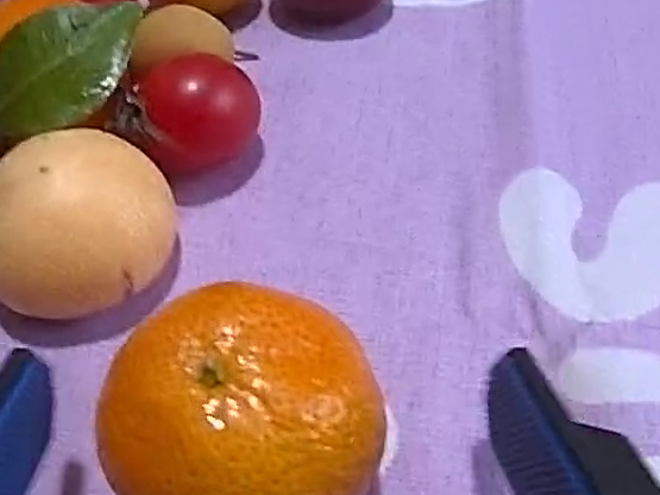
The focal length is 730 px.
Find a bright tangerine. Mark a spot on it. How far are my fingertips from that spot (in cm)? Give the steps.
Where the fingertips would meet: at (272, 377), depth ≈ 12.9 cm
Bright tangerine: at (240, 423), depth ≈ 10.1 cm
Ahead = object depth - fingertip depth = 10.1 - 12.9 = -2.8 cm
Right of the fingertips ≈ -0.5 cm
Down from the fingertips ≈ -0.1 cm
Distance = sqrt(ahead^2 + right^2 + down^2) = sqrt((-2.8)^2 + (-0.5)^2 + (-0.1)^2) = 2.8 cm
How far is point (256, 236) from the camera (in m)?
0.176
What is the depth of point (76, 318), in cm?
16.4
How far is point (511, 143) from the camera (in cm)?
18.7
